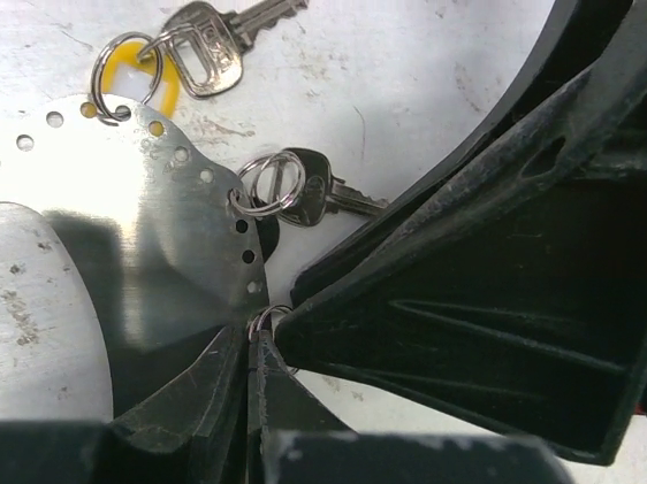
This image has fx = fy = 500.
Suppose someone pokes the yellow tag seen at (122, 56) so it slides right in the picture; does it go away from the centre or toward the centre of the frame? toward the centre
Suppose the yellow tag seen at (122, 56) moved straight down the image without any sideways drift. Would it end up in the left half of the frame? yes
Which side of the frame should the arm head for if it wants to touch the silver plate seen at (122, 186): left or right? left
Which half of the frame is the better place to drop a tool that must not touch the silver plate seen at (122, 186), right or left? right
